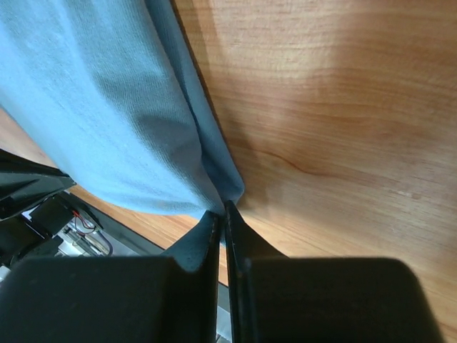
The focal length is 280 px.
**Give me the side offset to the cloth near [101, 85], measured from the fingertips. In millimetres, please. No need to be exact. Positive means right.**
-45

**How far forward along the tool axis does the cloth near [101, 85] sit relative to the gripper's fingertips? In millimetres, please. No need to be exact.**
9

